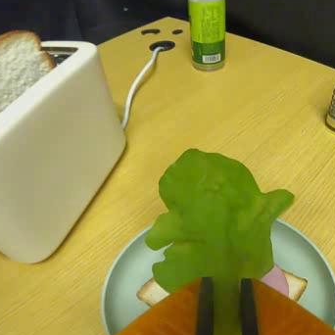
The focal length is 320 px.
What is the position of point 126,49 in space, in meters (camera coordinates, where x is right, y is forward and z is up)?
(-0.095, 0.636, 0.282)

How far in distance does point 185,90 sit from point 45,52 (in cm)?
26.9

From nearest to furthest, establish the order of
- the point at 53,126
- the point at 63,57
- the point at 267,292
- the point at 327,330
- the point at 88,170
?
the point at 327,330
the point at 267,292
the point at 53,126
the point at 63,57
the point at 88,170

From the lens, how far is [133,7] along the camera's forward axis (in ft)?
2.739

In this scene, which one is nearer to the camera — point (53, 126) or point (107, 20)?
point (53, 126)

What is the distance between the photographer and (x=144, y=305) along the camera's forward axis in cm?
25.9

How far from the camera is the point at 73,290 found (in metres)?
0.289

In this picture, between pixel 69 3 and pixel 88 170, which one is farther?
pixel 69 3

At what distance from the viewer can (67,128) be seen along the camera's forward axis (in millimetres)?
288

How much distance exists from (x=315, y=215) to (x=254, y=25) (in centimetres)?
51.3

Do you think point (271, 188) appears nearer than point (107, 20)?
Yes

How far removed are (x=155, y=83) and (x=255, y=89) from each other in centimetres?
16.7

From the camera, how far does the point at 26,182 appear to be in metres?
0.256

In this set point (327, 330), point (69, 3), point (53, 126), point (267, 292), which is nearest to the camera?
point (327, 330)

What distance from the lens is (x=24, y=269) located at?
12.24 inches

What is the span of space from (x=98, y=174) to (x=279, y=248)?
0.693 ft

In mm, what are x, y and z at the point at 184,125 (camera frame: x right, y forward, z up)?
(23, 440, 67)

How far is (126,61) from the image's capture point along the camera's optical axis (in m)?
0.595

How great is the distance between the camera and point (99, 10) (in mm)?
880

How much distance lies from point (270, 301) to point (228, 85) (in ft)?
1.459

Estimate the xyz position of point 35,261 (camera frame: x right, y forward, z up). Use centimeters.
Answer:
(-14.1, 30.3, -11.1)

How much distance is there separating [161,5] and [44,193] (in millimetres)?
720

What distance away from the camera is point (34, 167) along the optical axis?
0.855 feet
